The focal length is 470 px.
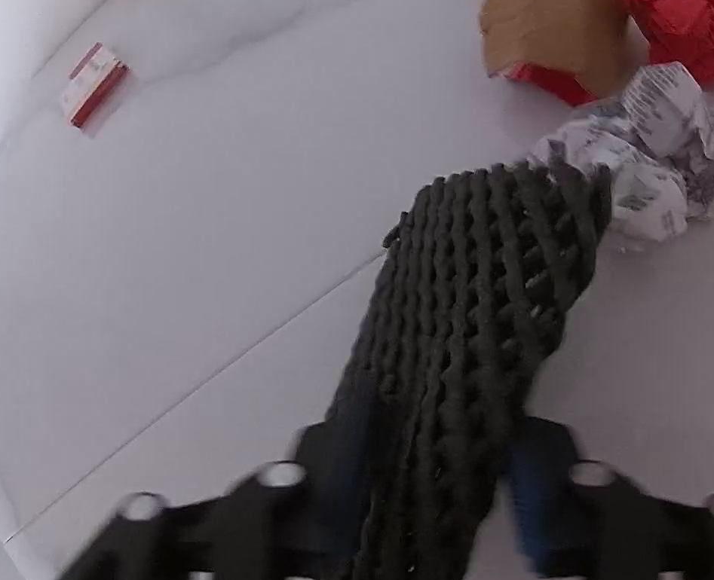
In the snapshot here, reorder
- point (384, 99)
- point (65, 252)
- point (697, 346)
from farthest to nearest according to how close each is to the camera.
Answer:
1. point (65, 252)
2. point (384, 99)
3. point (697, 346)

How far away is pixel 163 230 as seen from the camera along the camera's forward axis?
280mm

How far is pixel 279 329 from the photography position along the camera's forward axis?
0.714ft

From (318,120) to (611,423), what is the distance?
8.46 inches

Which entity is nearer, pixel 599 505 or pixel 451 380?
pixel 599 505

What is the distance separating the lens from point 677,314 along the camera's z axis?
0.146 metres

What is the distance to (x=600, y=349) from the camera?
0.156m

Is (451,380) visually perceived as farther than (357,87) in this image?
No

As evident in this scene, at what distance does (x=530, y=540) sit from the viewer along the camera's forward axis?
0.214 feet

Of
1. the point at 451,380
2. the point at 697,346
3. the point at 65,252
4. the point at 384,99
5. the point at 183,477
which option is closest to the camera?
the point at 451,380

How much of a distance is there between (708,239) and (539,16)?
0.119 meters

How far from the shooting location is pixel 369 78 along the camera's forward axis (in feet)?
0.823

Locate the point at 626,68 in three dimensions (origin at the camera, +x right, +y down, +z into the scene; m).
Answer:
(0.114, -0.098, 0.161)

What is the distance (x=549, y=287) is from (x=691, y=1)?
0.156 metres

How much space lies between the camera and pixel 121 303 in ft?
0.906

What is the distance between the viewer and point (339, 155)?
238 millimetres

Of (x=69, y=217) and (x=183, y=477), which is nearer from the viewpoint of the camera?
(x=183, y=477)

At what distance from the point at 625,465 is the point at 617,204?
0.093 metres

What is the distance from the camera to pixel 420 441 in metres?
0.101

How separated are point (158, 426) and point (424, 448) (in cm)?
18.6

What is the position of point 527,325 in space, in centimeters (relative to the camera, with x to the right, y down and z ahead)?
(3.8, 0.8, 10.0)

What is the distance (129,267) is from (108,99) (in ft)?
0.772

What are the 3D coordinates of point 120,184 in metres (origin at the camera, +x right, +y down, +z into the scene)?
(-0.189, -0.080, 0.326)
